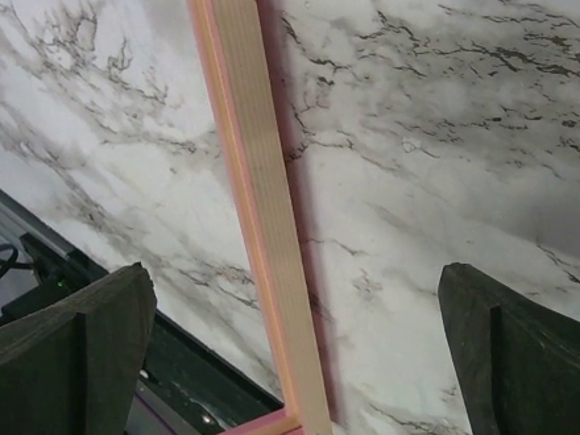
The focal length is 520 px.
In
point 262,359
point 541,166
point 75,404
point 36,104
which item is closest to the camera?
point 75,404

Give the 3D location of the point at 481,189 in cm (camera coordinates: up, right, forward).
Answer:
(0.9, 6.0, 15.8)

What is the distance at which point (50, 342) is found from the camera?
9.4 cm

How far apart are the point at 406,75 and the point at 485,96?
26mm

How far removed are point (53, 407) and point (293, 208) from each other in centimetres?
14.5

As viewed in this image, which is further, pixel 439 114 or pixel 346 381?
pixel 346 381

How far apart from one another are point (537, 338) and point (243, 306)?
233 millimetres

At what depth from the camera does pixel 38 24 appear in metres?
0.305

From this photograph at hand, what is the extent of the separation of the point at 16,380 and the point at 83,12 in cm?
23.2

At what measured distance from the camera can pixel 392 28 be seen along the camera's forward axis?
152 mm

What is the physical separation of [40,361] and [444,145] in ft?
0.404

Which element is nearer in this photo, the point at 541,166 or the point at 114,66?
the point at 541,166

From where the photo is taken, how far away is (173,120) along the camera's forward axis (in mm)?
258

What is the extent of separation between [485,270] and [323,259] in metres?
0.077

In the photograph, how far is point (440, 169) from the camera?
0.164 metres

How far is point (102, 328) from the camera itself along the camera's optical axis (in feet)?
0.378

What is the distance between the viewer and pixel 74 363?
0.102 m

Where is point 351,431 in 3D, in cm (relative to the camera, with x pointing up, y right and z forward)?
(-12.1, 3.5, 29.3)

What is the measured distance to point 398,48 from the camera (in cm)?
15.3

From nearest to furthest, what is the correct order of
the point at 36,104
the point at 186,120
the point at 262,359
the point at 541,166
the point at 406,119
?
the point at 541,166 < the point at 406,119 < the point at 186,120 < the point at 262,359 < the point at 36,104

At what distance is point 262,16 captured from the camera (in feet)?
0.604

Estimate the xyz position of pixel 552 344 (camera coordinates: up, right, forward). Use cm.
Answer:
(-2.1, 4.4, 8.4)

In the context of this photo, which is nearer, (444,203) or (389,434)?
(444,203)
